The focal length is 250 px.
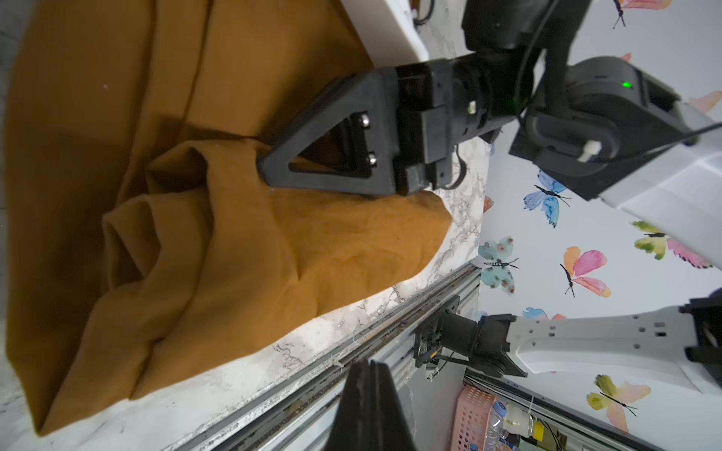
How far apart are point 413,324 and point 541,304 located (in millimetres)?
479

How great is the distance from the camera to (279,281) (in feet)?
0.427

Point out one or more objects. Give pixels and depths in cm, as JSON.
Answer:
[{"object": "bunched cloth", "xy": [235, 253], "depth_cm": 11.5}]

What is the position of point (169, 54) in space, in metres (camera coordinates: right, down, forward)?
(-0.087, -0.073, 0.112)

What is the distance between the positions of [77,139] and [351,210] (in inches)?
4.97

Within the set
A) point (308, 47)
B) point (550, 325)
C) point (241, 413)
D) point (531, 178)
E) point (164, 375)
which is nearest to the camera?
point (164, 375)

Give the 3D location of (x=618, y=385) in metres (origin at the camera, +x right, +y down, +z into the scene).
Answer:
(0.558, 0.320, 0.554)

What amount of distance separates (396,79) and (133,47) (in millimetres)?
119

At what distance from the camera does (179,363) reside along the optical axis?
108mm

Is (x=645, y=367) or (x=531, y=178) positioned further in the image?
(x=531, y=178)

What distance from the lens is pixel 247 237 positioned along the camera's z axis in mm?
119

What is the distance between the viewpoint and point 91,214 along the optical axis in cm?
11.0

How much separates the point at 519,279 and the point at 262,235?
767mm

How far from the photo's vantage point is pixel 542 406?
0.628m

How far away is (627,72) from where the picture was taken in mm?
154

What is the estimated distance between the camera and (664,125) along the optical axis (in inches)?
5.27

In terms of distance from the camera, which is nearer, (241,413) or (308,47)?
(308,47)

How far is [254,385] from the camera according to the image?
0.200m
